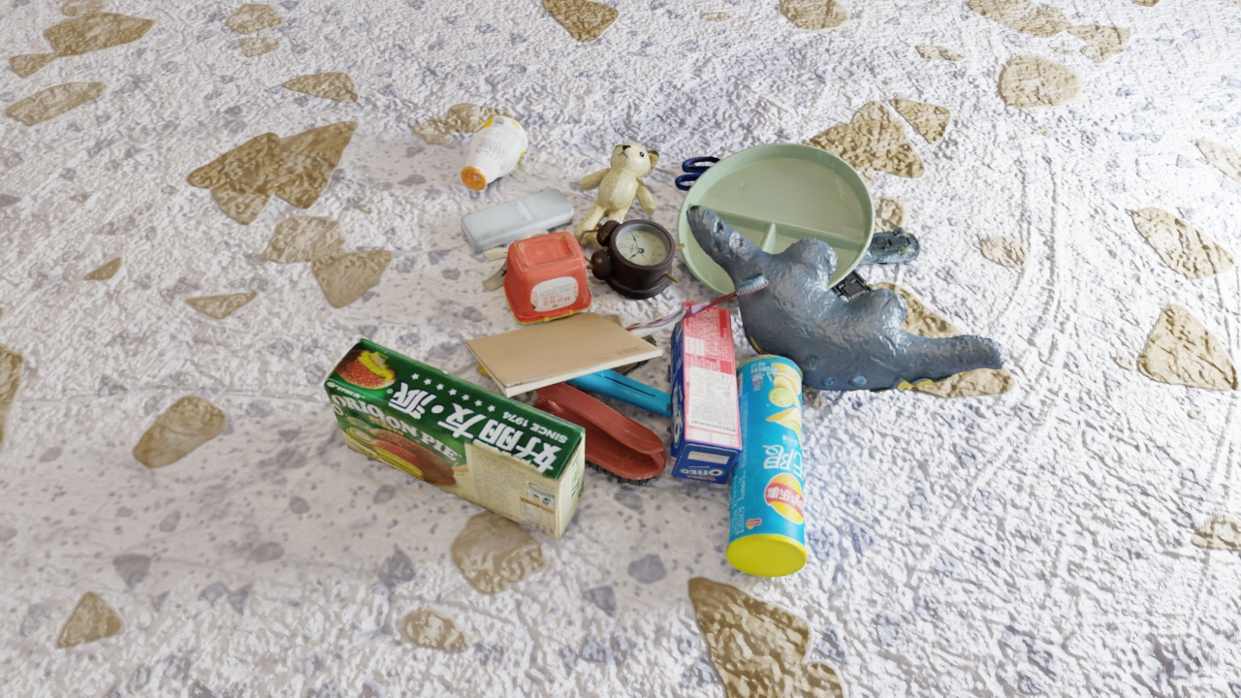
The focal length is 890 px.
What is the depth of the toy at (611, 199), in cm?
109.1
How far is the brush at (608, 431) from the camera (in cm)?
86.5
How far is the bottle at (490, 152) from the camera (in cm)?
112.9
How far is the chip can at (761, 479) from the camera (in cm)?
85.2
